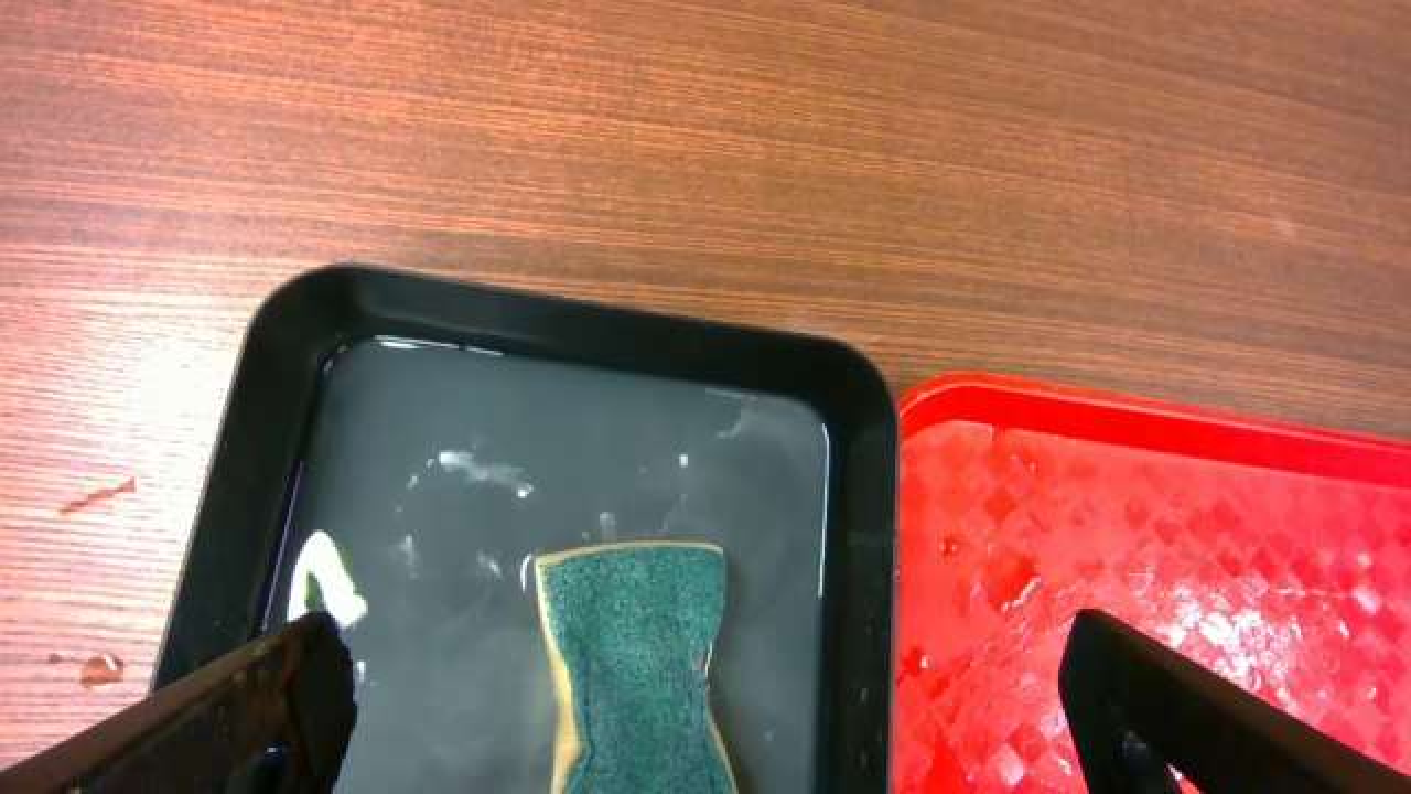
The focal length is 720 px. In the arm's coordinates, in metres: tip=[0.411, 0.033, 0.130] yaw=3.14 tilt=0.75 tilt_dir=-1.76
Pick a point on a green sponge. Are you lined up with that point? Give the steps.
Green sponge: pixel (629, 594)
Where the gripper would land, going straight down: (631, 624)
Error right in the image ≈ -0.001 m
Error up in the image ≈ 0.008 m
Image right, in the arm's axes = (cos(yaw), sin(yaw)) = (cos(3.14), sin(3.14)) = (-1.000, 0.002)
Image up, in the arm's axes = (-sin(yaw), cos(yaw)) = (-0.002, -1.000)
Move = error right * image right + error up * image up = -0.001 * (-1.000, 0.002) + 0.008 * (-0.002, -1.000) = (0.001, -0.008) m
Goal = tip + move = (0.411, 0.033) + (0.001, -0.008) = (0.412, 0.025) m
Length of the move = sqrt(0.001^2 + (-0.008)^2) = 0.008 m
Lined up (within 0.02 m)? 0.008 < 0.02, so yes
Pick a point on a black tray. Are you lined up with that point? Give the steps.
Black tray: pixel (349, 305)
Where the gripper would land, going straight down: (631, 624)
Error right in the image ≈ -0.089 m
Error up in the image ≈ 0.091 m
Image right, in the arm's axes = (cos(yaw), sin(yaw)) = (cos(3.14), sin(3.14)) = (-1.000, 0.002)
Image up, in the arm's axes = (-sin(yaw), cos(yaw)) = (-0.002, -1.000)
Move = error right * image right + error up * image up = -0.089 * (-1.000, 0.002) + 0.091 * (-0.002, -1.000) = (0.089, -0.091) m
Goal = tip + move = (0.411, 0.033) + (0.089, -0.091) = (0.500, -0.058) m
Length of the move = sqrt(0.089^2 + (-0.091)^2) = 0.127 m
Lined up (within 0.02 m)? 0.127 >= 0.02, so no
